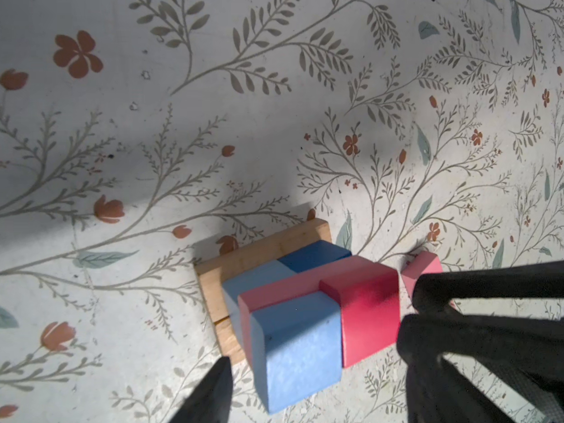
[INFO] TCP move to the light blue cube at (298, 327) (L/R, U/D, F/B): 0.6 centimetres to the left, then 0.5 centimetres up, then 1.3 centimetres forward
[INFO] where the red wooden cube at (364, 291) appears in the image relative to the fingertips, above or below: above
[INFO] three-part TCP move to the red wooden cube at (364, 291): 1.9 centimetres to the right, then 0.6 centimetres up, then 2.8 centimetres forward
